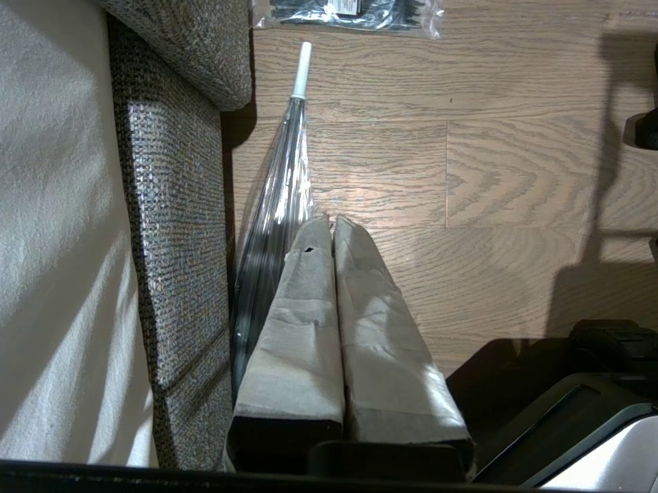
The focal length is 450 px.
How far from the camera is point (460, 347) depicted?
0.579m

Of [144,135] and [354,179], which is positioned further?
[354,179]

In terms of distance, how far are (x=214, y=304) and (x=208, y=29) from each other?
217 mm

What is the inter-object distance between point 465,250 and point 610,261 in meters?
0.176

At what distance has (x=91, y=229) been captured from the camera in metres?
0.184

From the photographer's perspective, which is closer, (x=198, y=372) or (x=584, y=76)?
(x=198, y=372)

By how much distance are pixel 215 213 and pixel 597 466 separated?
1.144 ft

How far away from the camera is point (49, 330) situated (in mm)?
149

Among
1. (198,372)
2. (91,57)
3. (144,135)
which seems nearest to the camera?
(91,57)

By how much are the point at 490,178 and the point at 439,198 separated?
0.065m

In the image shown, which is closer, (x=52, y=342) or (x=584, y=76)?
(x=52, y=342)

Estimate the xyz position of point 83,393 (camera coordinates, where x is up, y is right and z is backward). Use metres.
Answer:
(-0.059, -0.099, -0.169)

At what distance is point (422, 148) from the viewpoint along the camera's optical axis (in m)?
0.559

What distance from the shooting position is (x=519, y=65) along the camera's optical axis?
1.828ft

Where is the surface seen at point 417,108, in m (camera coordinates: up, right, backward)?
(0.167, 0.104, -0.555)

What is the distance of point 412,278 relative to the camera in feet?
1.868

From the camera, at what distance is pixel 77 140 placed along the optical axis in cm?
17.6

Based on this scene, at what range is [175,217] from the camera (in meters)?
0.271

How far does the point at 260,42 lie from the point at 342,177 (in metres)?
0.191

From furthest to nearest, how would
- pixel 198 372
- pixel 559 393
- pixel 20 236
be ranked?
pixel 559 393
pixel 198 372
pixel 20 236

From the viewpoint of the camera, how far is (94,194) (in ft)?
0.620

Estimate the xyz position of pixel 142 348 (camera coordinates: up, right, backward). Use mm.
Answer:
(-55, -101, -232)

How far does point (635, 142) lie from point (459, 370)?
345 mm
